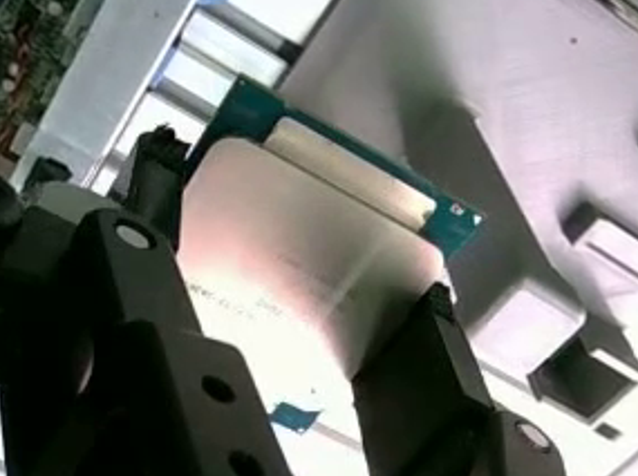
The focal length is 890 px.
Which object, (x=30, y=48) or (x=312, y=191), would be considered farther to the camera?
(x=30, y=48)

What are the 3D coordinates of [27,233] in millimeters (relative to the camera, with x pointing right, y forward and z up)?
(-40, 118, 1)

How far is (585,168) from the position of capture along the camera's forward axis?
39.9 cm

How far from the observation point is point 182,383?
0.09m

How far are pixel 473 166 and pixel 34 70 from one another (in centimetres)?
17.0

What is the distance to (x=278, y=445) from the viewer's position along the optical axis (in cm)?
8.7

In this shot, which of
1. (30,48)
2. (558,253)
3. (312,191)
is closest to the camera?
(312,191)

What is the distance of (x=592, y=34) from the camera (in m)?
0.37

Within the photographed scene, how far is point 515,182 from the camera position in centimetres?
40.0

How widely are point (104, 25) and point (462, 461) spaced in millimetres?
116

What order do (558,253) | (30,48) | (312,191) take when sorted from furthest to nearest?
(558,253), (30,48), (312,191)

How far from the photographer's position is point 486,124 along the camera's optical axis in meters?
0.39

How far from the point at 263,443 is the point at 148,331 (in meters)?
0.02

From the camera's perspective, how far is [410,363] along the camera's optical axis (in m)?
0.16

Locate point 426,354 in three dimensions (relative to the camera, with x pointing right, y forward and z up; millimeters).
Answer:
(18, 153, -20)

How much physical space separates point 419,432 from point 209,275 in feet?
0.15

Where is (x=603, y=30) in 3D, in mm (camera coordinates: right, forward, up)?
(109, 369, 80)

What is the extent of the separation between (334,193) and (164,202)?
0.100 feet

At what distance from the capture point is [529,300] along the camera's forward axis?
0.26m

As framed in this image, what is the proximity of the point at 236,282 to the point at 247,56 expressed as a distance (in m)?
0.22

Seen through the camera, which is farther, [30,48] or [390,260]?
[30,48]

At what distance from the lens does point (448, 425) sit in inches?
5.44

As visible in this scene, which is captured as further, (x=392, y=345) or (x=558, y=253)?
(x=558, y=253)
